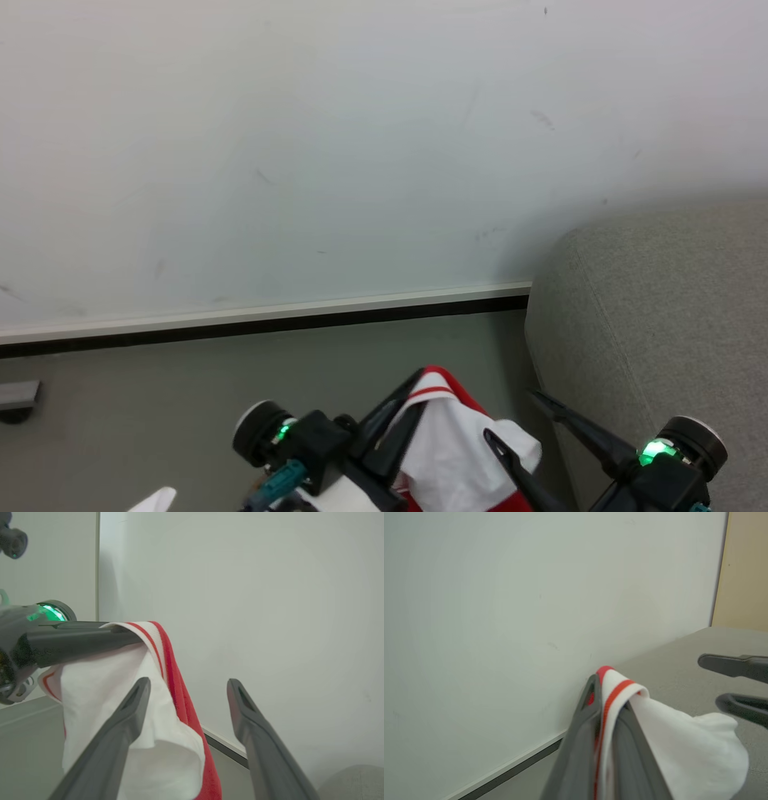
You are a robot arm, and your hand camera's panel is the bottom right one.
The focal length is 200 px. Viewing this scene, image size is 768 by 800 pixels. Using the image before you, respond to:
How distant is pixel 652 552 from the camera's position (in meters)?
0.886

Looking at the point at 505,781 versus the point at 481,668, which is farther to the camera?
the point at 505,781

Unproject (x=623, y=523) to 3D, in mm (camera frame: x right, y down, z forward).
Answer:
(181, -507, 748)

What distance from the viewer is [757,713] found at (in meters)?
0.086

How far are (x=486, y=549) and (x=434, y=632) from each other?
0.799 ft

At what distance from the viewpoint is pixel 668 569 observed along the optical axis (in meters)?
0.988

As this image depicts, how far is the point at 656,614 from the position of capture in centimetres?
101.2

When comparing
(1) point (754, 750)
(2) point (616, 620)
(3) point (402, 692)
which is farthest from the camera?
(2) point (616, 620)

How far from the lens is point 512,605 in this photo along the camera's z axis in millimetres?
593

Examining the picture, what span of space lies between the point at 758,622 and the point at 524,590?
150.0cm

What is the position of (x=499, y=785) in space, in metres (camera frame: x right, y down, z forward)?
(-0.268, 0.452, 0.689)

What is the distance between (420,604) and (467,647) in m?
0.137

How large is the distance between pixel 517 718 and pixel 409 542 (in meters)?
0.531

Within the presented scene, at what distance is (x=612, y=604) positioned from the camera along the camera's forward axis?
2.679ft

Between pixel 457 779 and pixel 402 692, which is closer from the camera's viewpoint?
pixel 402 692

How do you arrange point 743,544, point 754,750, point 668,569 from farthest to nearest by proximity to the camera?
point 743,544
point 668,569
point 754,750

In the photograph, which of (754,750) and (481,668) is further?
(481,668)

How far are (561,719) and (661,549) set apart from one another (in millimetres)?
909

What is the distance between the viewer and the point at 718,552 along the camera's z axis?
4.239 ft

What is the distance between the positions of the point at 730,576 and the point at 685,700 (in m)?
1.305

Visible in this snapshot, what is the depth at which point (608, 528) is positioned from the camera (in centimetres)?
71.4

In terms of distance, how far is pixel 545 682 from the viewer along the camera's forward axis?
0.714m

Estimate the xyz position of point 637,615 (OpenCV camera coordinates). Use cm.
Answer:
(29.2, -19.5, 92.2)
